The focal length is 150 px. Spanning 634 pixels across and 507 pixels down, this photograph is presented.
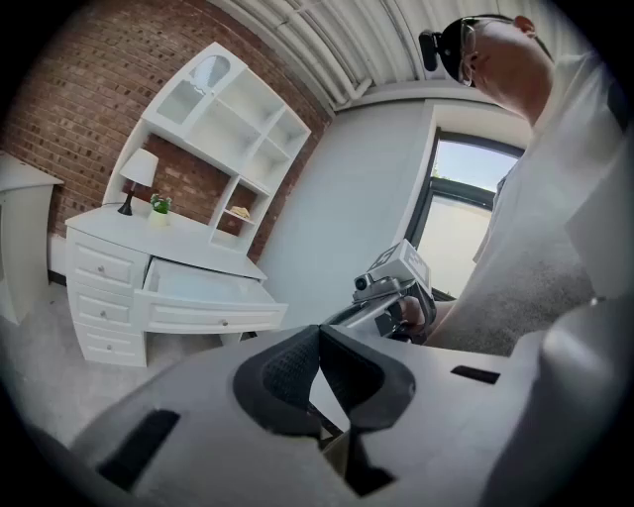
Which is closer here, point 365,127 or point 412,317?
point 412,317

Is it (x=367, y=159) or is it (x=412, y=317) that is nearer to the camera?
(x=412, y=317)

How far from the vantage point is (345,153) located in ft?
3.97

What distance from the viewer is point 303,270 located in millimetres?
1139

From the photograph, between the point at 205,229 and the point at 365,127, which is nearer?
the point at 205,229

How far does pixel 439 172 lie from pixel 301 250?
1.36 metres

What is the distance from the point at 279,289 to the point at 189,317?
0.88 metres

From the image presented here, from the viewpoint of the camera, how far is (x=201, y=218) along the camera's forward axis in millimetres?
1009

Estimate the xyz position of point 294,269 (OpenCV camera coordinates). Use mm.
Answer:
(-182, 139, 1193)

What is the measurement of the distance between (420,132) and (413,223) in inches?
29.34

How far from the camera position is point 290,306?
1.13m

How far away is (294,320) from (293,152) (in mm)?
1340

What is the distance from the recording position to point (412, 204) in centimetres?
89.2

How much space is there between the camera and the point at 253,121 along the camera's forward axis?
2.977 feet

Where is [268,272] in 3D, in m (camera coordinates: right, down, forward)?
(-0.459, 0.191, 1.373)

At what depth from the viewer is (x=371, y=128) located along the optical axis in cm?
111.3

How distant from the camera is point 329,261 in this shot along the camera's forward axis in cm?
102.6
